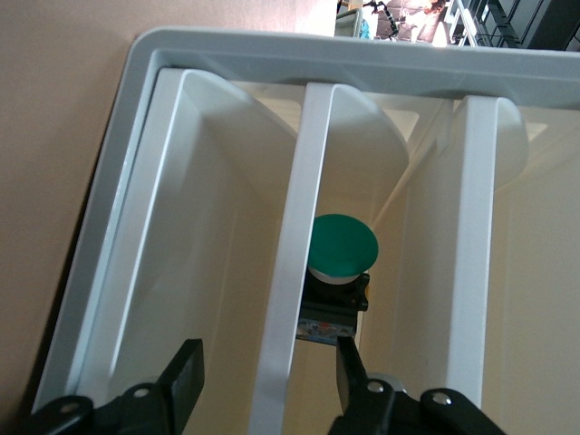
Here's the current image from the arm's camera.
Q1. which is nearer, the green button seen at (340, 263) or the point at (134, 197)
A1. The point at (134, 197)

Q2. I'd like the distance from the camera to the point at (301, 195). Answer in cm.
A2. Approximately 14.3 cm

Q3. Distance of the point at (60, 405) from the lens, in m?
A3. Approximately 0.103 m

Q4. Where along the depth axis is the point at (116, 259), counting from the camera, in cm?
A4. Approximately 13.7 cm

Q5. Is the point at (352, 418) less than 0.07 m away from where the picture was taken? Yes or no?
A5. No

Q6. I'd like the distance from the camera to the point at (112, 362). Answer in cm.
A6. Approximately 13.0 cm

